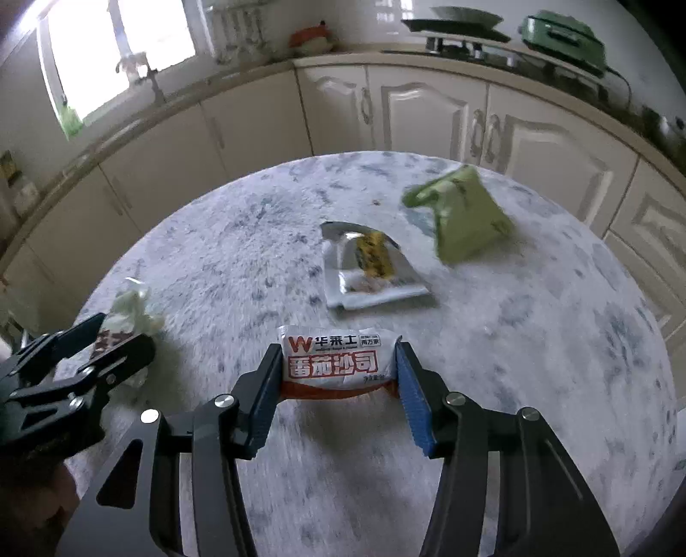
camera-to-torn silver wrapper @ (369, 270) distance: 146 mm
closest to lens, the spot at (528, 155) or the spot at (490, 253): the spot at (490, 253)
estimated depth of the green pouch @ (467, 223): 151 mm
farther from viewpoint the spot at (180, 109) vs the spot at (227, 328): the spot at (180, 109)
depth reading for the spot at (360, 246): 152 mm
